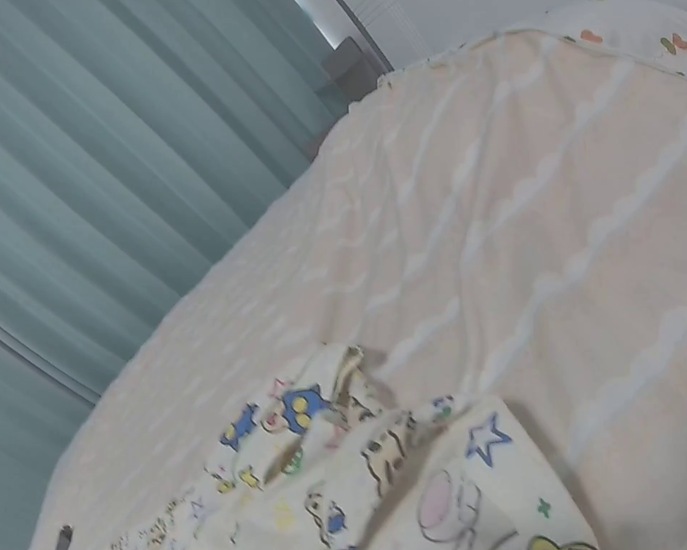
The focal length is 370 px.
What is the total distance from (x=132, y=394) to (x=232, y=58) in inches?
49.18

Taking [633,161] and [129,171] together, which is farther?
[129,171]

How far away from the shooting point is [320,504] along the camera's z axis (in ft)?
0.638

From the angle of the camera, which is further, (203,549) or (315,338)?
(315,338)

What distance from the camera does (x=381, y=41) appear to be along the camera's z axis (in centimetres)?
109.8

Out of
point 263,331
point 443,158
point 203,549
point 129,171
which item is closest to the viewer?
point 203,549

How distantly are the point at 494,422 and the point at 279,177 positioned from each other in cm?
151.1

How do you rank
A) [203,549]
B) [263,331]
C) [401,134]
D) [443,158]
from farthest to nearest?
[263,331] > [401,134] > [443,158] > [203,549]

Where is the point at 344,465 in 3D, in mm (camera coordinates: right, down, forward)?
(-1, 108, 195)

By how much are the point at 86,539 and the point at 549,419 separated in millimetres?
777

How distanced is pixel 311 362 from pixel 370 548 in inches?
6.22

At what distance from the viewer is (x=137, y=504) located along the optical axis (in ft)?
1.407

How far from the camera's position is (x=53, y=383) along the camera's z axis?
137.8 centimetres

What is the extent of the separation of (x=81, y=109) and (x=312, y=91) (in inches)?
34.39

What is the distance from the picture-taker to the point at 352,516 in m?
0.169

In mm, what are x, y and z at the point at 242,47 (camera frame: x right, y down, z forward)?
(-395, -895, 1388)

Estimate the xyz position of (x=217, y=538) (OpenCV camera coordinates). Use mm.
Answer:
(-112, 209, 251)

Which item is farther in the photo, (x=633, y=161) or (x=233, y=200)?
(x=233, y=200)

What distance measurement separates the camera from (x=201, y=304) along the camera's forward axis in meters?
0.942

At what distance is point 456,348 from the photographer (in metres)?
0.242

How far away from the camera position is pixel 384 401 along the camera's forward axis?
25.5 cm

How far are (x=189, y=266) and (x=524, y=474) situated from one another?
5.063ft

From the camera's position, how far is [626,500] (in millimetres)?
107
